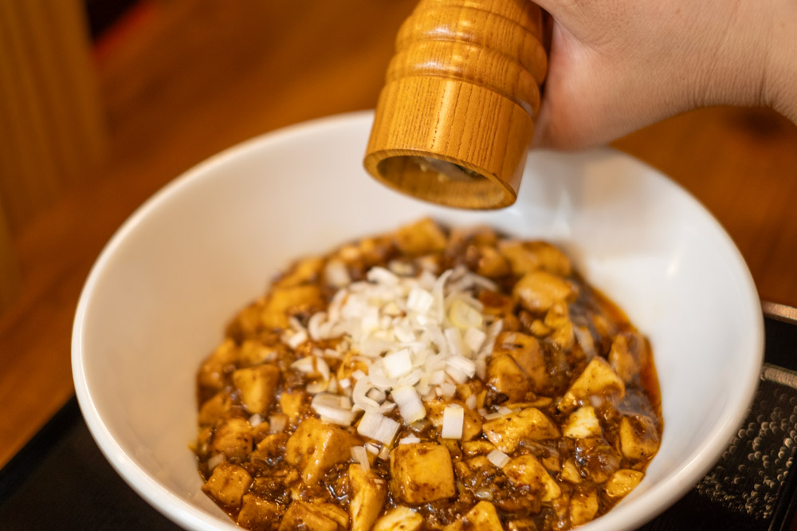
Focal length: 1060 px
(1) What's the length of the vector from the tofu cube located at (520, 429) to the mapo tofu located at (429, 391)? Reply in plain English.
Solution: Straight line: 1.2 inches.
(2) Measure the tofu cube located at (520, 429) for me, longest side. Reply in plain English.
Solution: Best guess, 0.8 inches.
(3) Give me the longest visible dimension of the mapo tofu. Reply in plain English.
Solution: Roughly 5.5 inches at its longest.
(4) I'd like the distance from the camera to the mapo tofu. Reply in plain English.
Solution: 12.5 inches from the camera.
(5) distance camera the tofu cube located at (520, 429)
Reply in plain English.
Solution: I'd estimate 12.1 inches.
